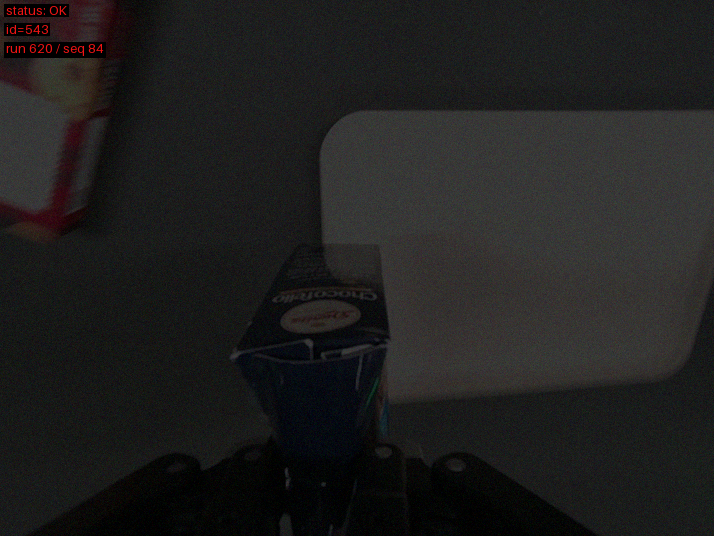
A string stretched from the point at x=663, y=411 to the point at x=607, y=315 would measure 14.2 cm.
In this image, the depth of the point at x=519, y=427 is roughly 40.0 cm.
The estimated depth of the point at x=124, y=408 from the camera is 34.5 cm.
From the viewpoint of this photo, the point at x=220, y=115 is 27.6 cm away.
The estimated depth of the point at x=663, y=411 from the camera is 42.1 cm.
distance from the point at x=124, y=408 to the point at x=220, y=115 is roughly 24.2 cm
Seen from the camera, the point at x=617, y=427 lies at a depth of 41.9 cm.
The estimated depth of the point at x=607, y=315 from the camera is 36.6 cm.
